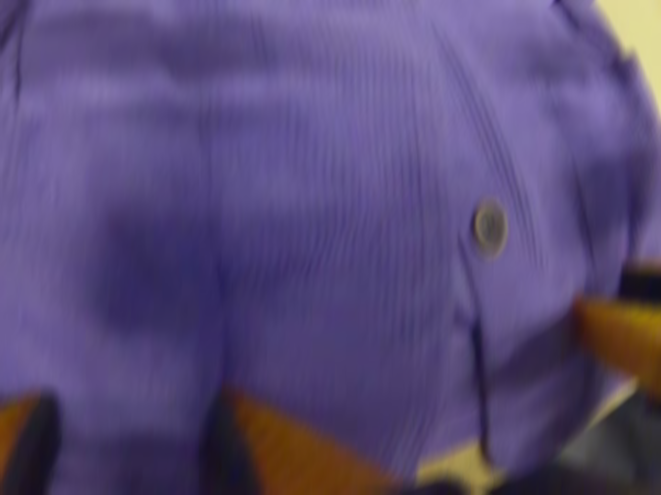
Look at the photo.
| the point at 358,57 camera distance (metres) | 0.16 |
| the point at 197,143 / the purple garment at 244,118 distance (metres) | 0.02 |
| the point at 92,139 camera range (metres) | 0.12 |
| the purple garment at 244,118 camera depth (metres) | 0.14 |
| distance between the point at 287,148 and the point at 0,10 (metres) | 0.11 |
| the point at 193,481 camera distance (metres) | 0.13 |
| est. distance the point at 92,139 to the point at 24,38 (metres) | 0.05 |
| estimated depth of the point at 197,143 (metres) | 0.13 |
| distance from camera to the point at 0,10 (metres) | 0.10 |
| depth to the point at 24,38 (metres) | 0.11 |
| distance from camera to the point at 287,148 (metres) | 0.15 |
